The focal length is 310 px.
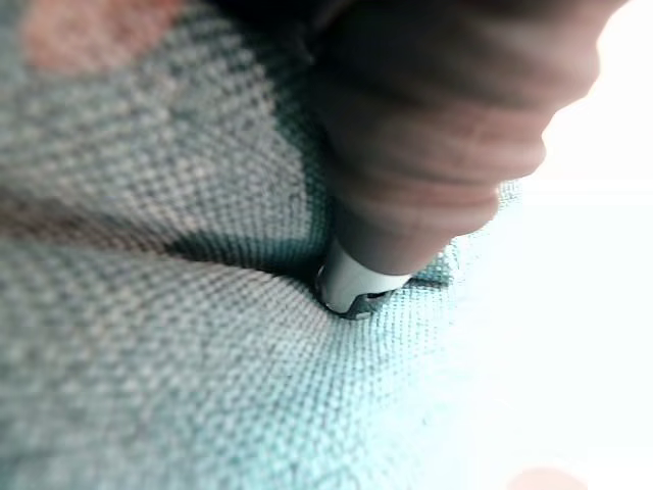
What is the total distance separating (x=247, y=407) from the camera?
0.070 metres

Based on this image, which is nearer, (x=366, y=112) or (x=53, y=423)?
(x=53, y=423)

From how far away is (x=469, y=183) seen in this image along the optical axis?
0.221 feet

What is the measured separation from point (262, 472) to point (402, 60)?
8.9cm

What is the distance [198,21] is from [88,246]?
5.3 centimetres

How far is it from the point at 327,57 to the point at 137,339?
0.242 ft

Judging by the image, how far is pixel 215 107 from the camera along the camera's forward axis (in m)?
0.071

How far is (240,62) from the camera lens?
71mm

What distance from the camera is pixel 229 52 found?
70 mm

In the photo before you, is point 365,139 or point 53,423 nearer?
point 53,423

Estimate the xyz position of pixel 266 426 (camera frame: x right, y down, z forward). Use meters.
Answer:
(-0.015, 0.039, 0.070)

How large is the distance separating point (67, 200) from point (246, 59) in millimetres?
49

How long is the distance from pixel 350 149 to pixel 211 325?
0.174ft

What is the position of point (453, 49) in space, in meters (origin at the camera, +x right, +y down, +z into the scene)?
(0.022, -0.036, 0.056)

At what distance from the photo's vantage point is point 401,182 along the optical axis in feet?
0.217

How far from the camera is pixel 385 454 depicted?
0.081 meters

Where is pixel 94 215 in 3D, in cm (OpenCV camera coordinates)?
(-5.1, -0.8, 6.7)

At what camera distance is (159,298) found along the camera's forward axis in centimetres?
6.8

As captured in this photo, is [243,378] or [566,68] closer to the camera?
[566,68]

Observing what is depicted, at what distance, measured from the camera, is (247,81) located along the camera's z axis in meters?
0.073

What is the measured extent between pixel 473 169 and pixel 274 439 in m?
0.073
